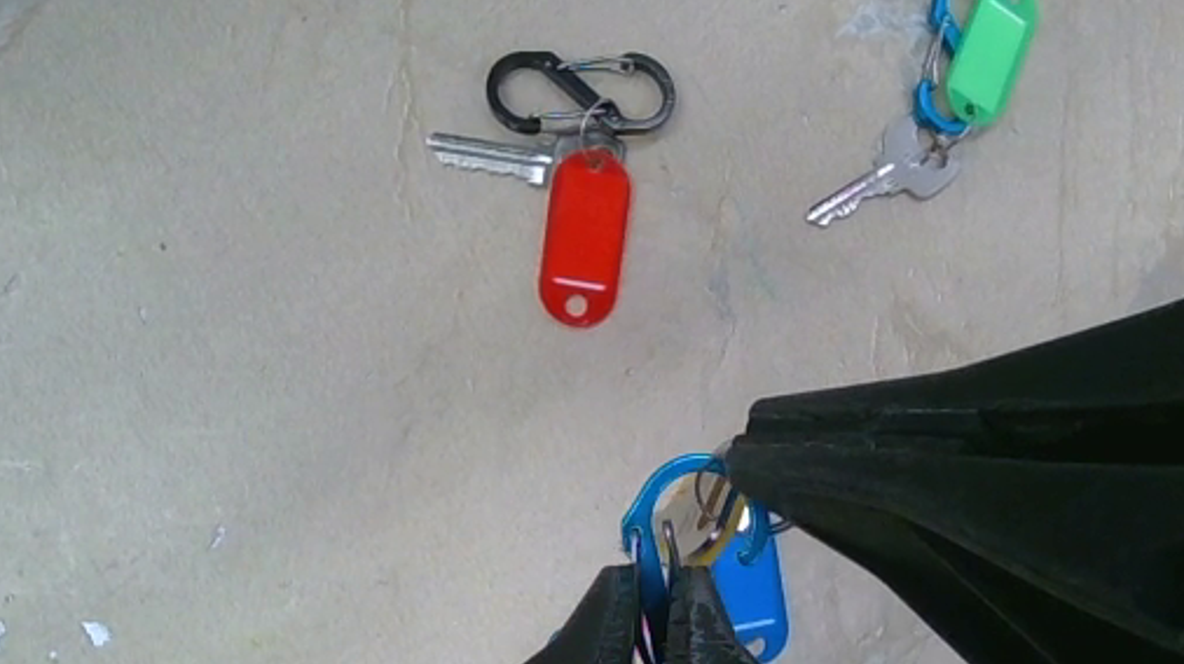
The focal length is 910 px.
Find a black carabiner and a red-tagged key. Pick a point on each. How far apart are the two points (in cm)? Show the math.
Black carabiner: at (595, 111), depth ~ 24.8 cm
Red-tagged key: at (581, 256), depth ~ 25.3 cm
Offset across the image ~ 3.9 cm
Depth offset = 25.3 - 24.8 = 0.5 cm
Total distance = sqrt(offset across the image**2 + depth offset**2) = sqrt(3.9**2 + 0.5**2) = 3.9 cm
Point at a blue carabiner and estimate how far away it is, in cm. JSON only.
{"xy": [944, 26], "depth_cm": 27.7}
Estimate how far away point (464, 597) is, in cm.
25.4
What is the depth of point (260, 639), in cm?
24.0
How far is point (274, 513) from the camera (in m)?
0.239
